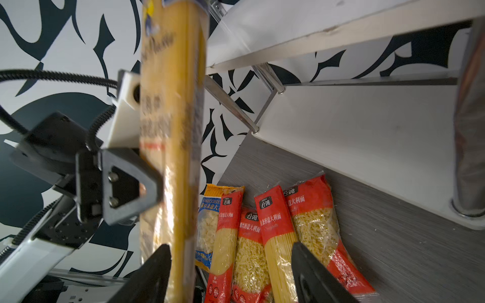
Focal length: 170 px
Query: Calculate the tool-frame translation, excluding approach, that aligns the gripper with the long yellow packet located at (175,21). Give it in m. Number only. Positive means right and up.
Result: (-0.033, 0.109)
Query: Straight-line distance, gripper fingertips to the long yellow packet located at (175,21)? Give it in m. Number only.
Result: 0.133
